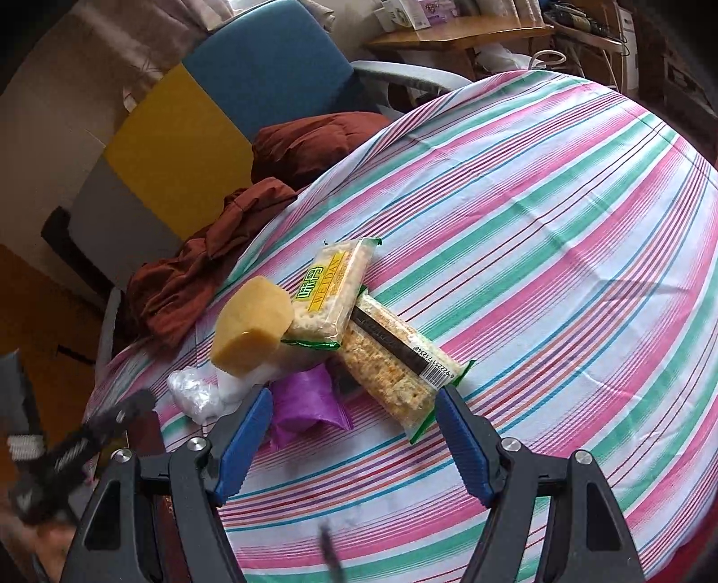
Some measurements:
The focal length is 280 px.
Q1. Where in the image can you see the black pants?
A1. I don't see the black pants anywhere in the frame.

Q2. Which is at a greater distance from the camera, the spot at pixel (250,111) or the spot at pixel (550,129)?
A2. My answer is the spot at pixel (250,111).

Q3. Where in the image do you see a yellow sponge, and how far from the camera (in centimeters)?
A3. (251,327), 16 cm

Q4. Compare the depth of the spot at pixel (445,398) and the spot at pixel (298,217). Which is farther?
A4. The spot at pixel (298,217) is more distant.

